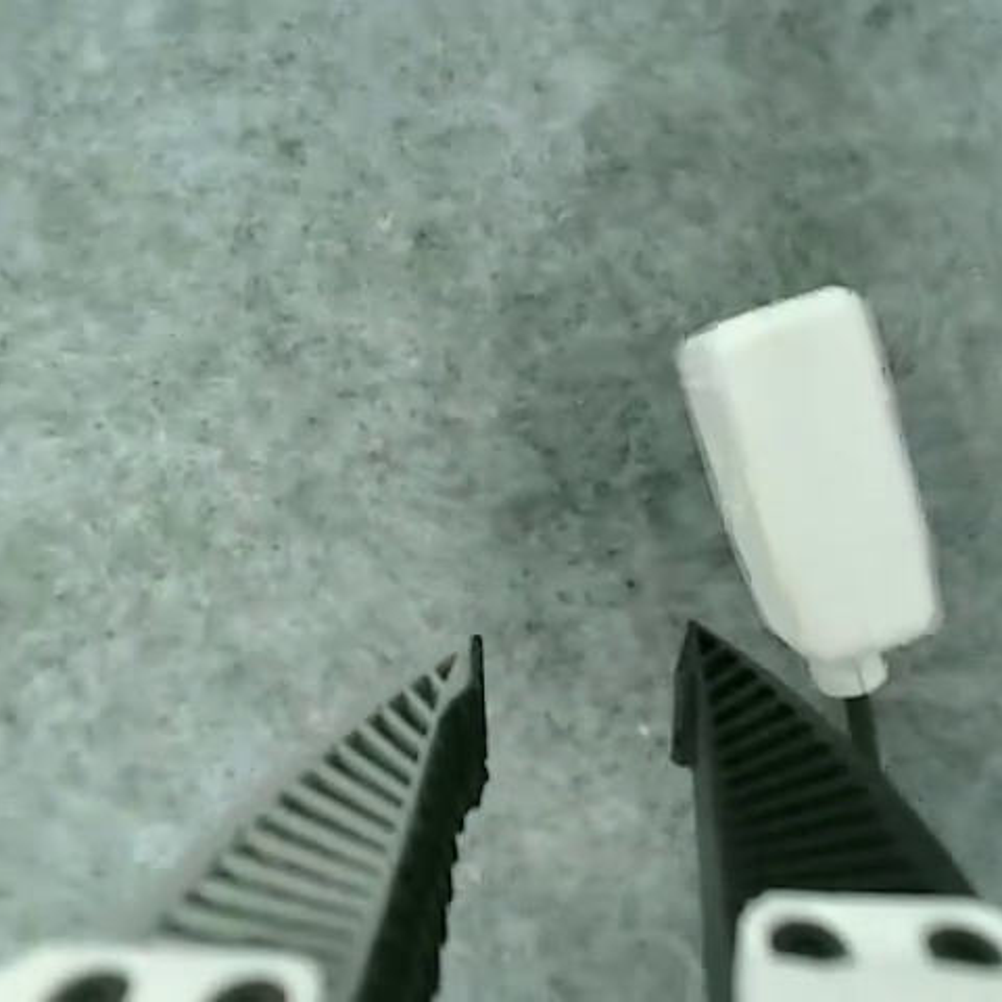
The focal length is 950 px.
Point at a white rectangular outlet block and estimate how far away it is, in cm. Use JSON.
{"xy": [813, 481], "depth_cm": 11.7}
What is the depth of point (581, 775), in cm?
14.1
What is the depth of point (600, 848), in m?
0.141
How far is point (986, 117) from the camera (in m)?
0.143
